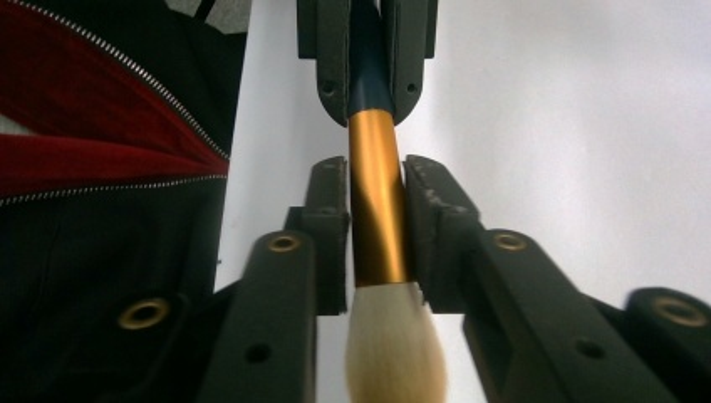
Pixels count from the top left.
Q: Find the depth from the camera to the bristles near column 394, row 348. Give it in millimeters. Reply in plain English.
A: Relative to the camera, the bristles near column 394, row 348 sits at a depth of 73 mm.
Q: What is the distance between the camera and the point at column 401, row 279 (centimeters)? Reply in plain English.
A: From where the picture was taken, the point at column 401, row 279 is about 8.0 cm away.
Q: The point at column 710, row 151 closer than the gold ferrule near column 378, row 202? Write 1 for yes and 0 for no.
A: 0
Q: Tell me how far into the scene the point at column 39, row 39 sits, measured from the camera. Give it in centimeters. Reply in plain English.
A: The point at column 39, row 39 has a depth from the camera of 18.6 cm.
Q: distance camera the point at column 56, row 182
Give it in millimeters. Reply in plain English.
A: Along the camera's viewing axis, the point at column 56, row 182 is 179 mm out.
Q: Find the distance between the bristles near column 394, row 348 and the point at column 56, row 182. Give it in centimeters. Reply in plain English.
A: The estimated distance from the point at column 56, row 182 to the bristles near column 394, row 348 is 19.3 cm.
